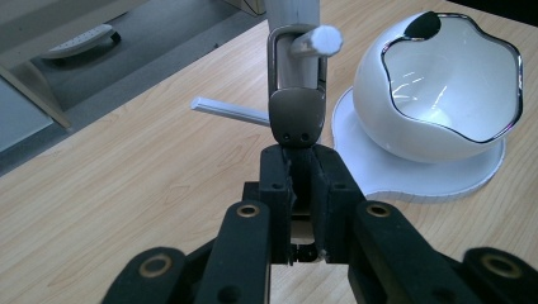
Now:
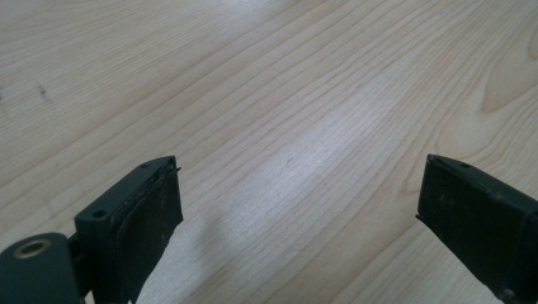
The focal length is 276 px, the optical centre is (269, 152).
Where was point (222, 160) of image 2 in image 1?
out of view
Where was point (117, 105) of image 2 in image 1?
out of view
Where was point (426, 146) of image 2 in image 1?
out of view
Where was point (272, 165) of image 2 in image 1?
out of view
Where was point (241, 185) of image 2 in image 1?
out of view
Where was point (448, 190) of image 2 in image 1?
on the gripper
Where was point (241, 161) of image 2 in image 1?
out of view
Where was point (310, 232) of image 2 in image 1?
out of view
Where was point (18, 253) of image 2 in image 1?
on the gripper
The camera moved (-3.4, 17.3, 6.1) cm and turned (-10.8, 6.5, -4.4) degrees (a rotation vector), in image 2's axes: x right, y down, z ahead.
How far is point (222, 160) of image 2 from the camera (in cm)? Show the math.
In image 1: out of view, so can't triangulate
Depth by eye ≈ 13.9 cm
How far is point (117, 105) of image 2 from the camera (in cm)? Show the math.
In image 1: out of view, so can't triangulate
Depth by eye ≈ 15.3 cm
